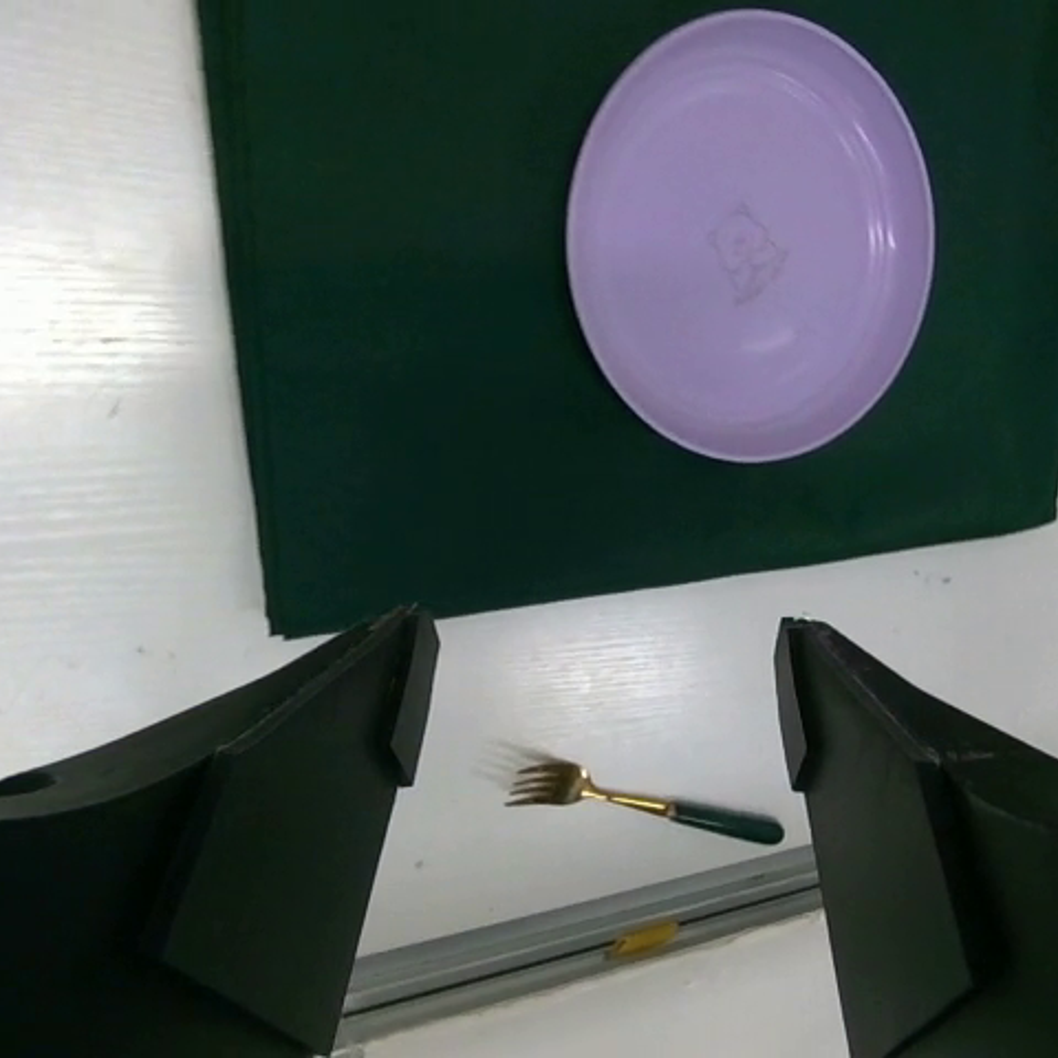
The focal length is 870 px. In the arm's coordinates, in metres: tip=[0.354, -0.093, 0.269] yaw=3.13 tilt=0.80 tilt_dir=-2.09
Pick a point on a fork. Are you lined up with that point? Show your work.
Fork: at (642, 801)
Where the gripper would land if lowered straight down: (368, 469)
Error right in the picture ≈ 0.137 m
Error up in the picture ≈ -0.193 m
Picture right, in the arm's axes = (cos(yaw), sin(yaw)) = (cos(3.13), sin(3.13)) = (-1.000, 0.012)
Picture up, in the arm's axes = (-sin(yaw), cos(yaw)) = (-0.012, -1.000)
Move = error right * picture right + error up * picture up = 0.137 * (-1.000, 0.012) + (-0.193) * (-0.012, -1.000) = (-0.135, 0.195) m
Goal = tip + move = (0.354, -0.093) + (-0.135, 0.195) = (0.219, 0.102) m
Length of the move = sqrt((-0.135)^2 + 0.195^2) = 0.237 m
Lined up (within 0.02 m)? 0.237 >= 0.02, so no
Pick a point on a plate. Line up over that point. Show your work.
Plate: at (752, 232)
Where the gripper would land if lowered straight down: (368, 469)
Error right in the picture ≈ 0.186 m
Error up in the picture ≈ 0.105 m
Picture right, in the arm's axes = (cos(yaw), sin(yaw)) = (cos(3.13), sin(3.13)) = (-1.000, 0.012)
Picture up, in the arm's axes = (-sin(yaw), cos(yaw)) = (-0.012, -1.000)
Move = error right * picture right + error up * picture up = 0.186 * (-1.000, 0.012) + 0.105 * (-0.012, -1.000) = (-0.187, -0.103) m
Goal = tip + move = (0.354, -0.093) + (-0.187, -0.103) = (0.167, -0.196) m
Length of the move = sqrt((-0.187)^2 + (-0.103)^2) = 0.213 m
Lined up before the move (within 0.02 m)? 0.213 >= 0.02, so no
